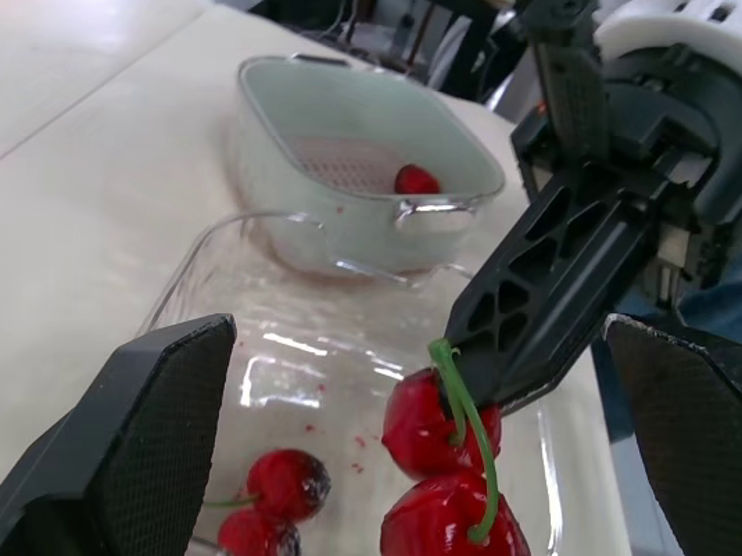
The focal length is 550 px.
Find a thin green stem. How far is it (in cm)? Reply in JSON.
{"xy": [440, 350], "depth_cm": 11.5}
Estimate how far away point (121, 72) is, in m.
0.428
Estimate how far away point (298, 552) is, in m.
0.197
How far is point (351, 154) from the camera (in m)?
0.414
